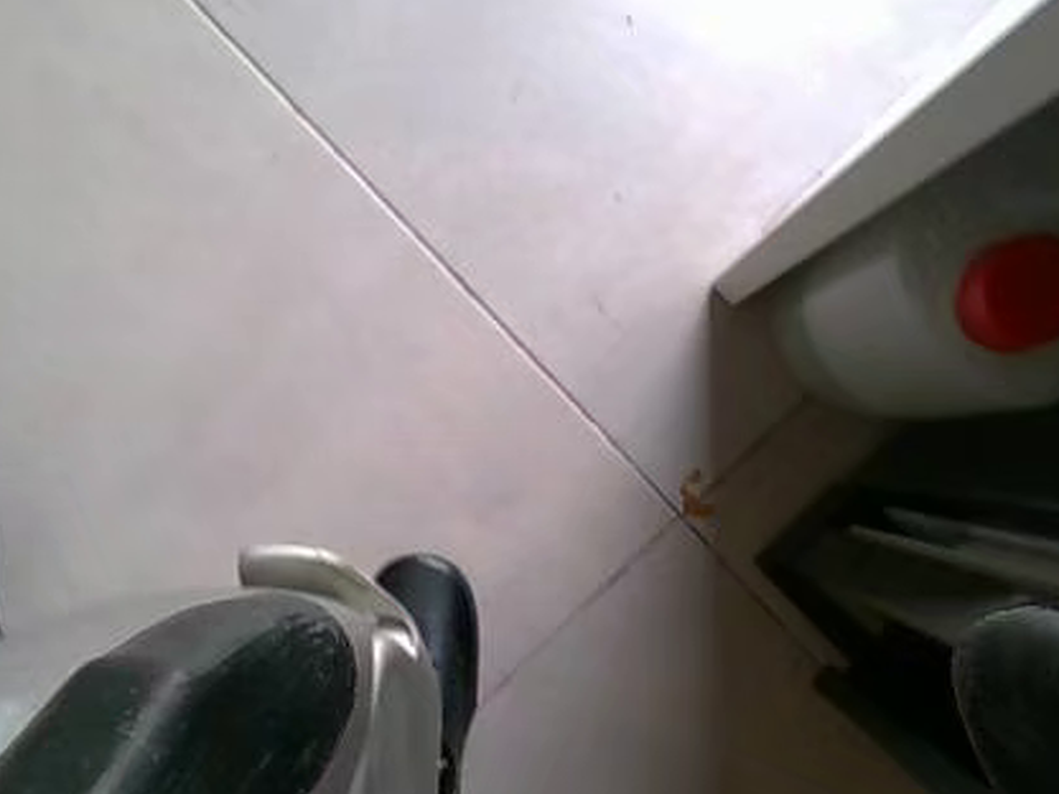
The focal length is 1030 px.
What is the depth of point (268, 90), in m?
0.588
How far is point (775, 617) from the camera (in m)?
0.634
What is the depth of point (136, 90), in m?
0.583
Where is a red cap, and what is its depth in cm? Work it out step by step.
Pixel: (1032, 288)
Opposite edges: (1022, 235), (1022, 352)
Size in pixels = 352 - 235 = 117 px
Real size ≈ 4.4 cm
Depth = focal length · real size / size in pixels = 1030 · 4.4 / 117 = 38.7 cm
